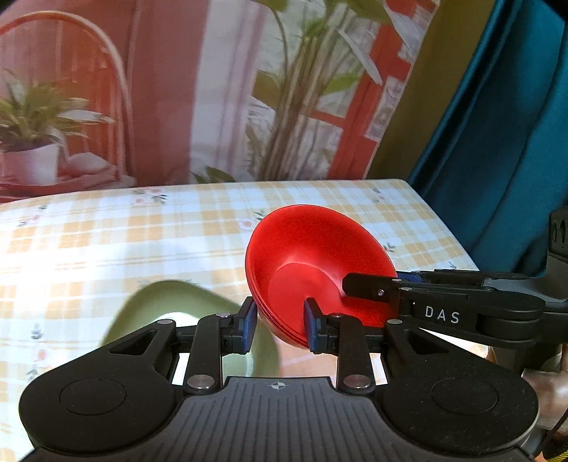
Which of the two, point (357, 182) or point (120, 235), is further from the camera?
point (357, 182)

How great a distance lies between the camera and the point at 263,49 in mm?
346

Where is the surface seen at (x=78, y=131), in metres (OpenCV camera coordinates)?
(-0.353, -0.191, 0.340)

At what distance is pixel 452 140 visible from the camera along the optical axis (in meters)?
0.591

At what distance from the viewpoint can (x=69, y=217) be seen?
1.022ft

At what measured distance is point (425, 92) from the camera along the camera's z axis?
1.632 feet

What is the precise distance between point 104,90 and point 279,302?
419mm

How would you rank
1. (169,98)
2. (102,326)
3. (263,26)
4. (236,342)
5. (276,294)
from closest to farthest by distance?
(236,342), (276,294), (102,326), (263,26), (169,98)

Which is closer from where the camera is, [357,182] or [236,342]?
[236,342]

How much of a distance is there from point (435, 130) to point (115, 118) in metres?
0.792

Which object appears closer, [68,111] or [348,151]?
[68,111]

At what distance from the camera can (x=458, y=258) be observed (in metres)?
0.446

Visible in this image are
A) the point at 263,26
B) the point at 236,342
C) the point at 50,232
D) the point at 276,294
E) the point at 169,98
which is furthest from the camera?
the point at 169,98

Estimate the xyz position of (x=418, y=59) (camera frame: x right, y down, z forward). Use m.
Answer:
(0.300, -0.384, 0.408)

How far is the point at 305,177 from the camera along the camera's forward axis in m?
0.567

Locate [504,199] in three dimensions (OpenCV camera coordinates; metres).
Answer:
(0.460, -0.082, 0.387)

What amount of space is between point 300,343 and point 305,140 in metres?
0.441

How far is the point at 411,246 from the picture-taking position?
0.436m

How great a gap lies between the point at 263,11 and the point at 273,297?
0.403m

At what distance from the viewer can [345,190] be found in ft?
1.691

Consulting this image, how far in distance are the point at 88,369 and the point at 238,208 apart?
0.365 metres

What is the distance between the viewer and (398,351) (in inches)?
2.81

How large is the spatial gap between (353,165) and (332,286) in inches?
17.10
